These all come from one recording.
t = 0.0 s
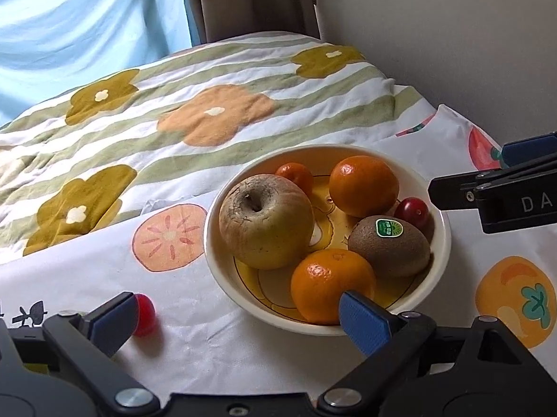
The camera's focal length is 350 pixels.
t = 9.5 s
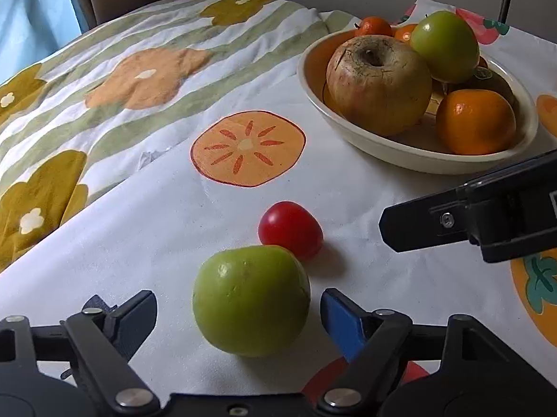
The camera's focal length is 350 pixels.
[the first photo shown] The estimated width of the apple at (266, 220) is 2.8 inches.
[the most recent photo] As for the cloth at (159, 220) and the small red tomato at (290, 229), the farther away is the cloth.
